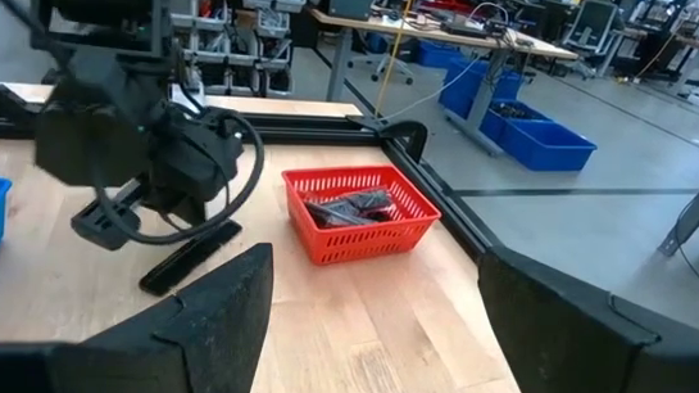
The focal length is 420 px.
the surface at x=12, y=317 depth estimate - 306 mm
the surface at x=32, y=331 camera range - 300 mm
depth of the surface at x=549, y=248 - 2115 mm
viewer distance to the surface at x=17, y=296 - 322 mm
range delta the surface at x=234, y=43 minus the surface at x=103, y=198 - 1883 mm
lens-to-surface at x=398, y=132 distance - 701 mm
